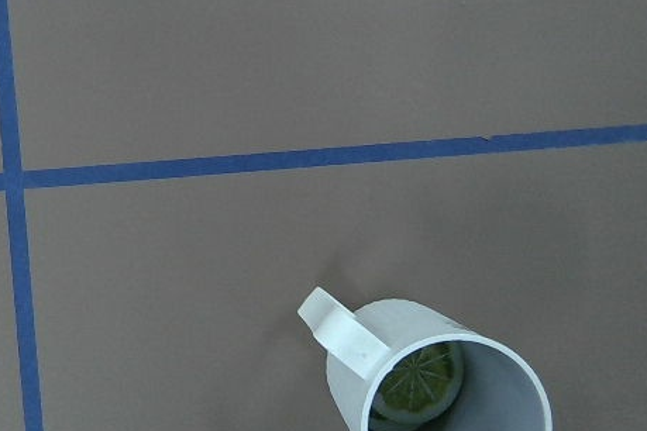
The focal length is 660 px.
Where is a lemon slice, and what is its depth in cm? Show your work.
Location: (420, 386)
Edge pixels: (388, 419), (459, 348)
Span in the image = sqrt((459 - 388)^2 + (419 - 348)^2) = 100 px
Actual span ≈ 5.5 cm
Depth = focal length * actual span / span in the image = 660 * 5.5 / 100 = 36.3 cm
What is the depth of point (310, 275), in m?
0.373
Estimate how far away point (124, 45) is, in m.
0.364
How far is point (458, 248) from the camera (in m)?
0.377
